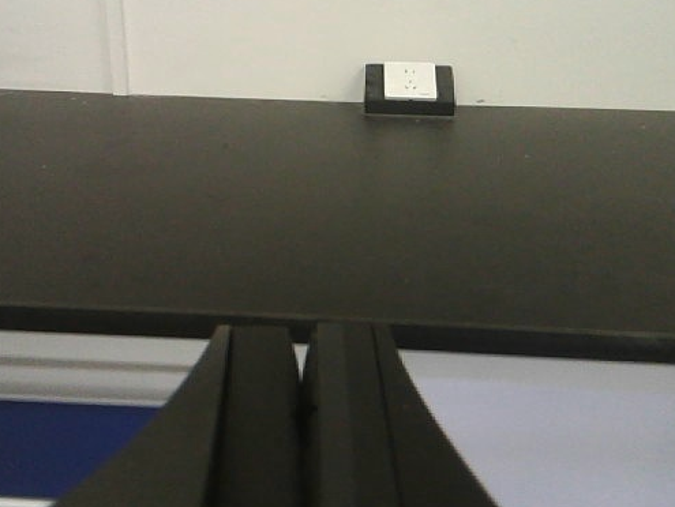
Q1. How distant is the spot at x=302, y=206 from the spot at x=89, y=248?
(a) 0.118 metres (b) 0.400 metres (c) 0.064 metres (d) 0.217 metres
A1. (d) 0.217 metres

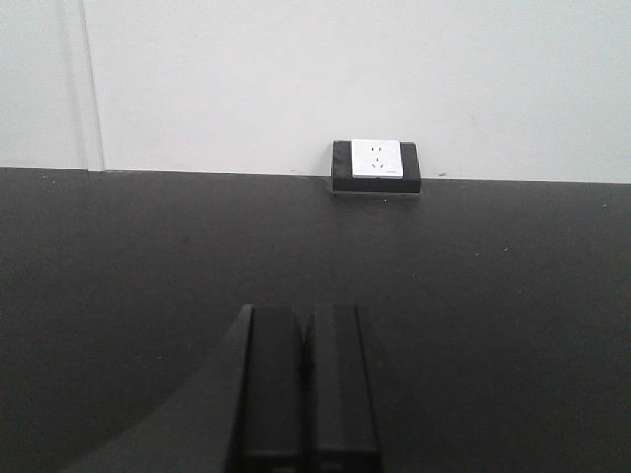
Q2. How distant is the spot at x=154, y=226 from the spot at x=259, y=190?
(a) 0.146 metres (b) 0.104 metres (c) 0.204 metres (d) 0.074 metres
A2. (c) 0.204 metres

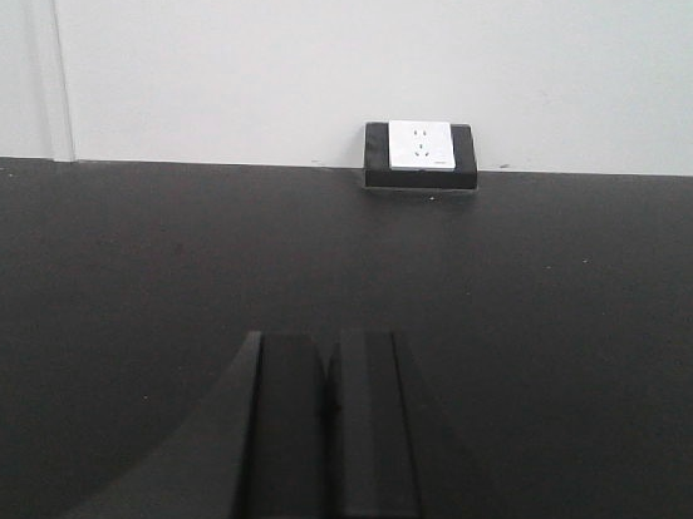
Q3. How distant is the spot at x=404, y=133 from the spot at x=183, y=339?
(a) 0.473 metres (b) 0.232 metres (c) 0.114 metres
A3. (a) 0.473 metres

